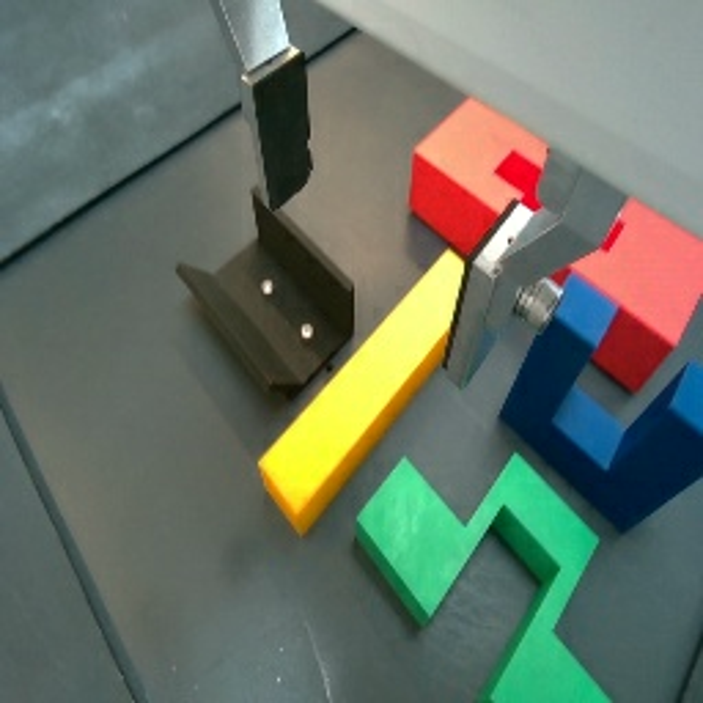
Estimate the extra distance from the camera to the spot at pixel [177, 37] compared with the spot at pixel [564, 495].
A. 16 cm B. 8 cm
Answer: A
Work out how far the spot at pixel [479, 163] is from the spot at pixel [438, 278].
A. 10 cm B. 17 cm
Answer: A
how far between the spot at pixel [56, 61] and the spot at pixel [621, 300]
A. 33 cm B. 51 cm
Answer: B
